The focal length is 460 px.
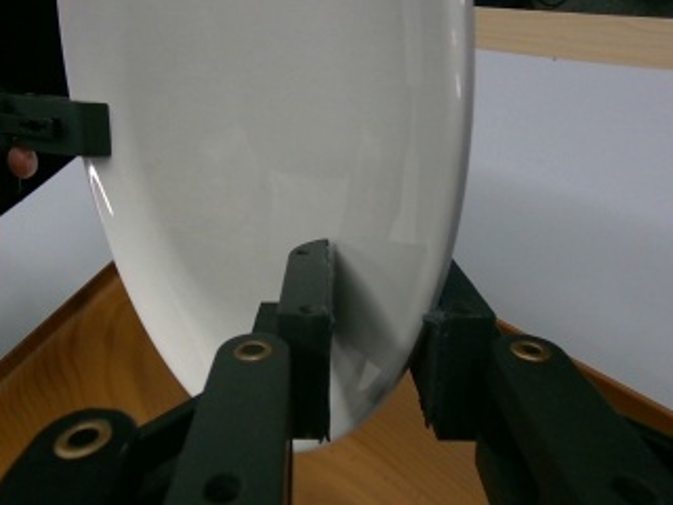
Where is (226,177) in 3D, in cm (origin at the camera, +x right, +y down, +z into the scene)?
(-3.9, -2.7, 16.2)

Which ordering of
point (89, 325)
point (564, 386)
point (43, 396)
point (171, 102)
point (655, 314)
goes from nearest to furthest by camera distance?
point (564, 386) < point (171, 102) < point (655, 314) < point (43, 396) < point (89, 325)

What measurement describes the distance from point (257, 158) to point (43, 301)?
328 mm

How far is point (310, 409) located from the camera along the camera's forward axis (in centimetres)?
7.3

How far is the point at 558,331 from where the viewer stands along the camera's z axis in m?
0.23

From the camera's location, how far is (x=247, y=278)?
155 millimetres

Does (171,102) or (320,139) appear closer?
(320,139)

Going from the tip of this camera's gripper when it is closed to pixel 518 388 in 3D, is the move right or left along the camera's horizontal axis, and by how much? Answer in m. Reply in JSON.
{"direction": "right", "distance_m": 0.018}

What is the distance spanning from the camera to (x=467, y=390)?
0.07m

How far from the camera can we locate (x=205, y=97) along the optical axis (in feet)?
0.55

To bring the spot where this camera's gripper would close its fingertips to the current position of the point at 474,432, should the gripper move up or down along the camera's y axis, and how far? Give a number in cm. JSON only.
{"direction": "down", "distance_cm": 2.4}

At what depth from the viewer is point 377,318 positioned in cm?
8.7

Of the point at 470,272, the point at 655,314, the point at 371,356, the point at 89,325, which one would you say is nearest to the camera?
the point at 371,356

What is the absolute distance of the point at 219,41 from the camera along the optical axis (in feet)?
0.50

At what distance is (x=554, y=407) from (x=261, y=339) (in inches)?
1.64

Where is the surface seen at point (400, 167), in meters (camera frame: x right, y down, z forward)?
(0.011, -0.015, 0.081)

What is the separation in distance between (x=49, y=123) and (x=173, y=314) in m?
0.10

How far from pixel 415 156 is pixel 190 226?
0.12m

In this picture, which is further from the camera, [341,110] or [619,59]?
[619,59]

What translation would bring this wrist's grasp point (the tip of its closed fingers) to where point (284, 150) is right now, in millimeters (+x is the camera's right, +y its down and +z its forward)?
(-21, -34, 12)

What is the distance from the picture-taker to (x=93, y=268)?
1.248 feet

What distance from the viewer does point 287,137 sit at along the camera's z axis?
122mm

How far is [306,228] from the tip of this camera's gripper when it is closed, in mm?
20

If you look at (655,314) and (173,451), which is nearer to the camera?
(173,451)

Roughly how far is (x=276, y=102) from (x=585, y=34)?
1.239ft

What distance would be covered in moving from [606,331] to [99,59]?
26.7cm

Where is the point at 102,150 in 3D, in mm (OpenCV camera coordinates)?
(-104, -45, 200)
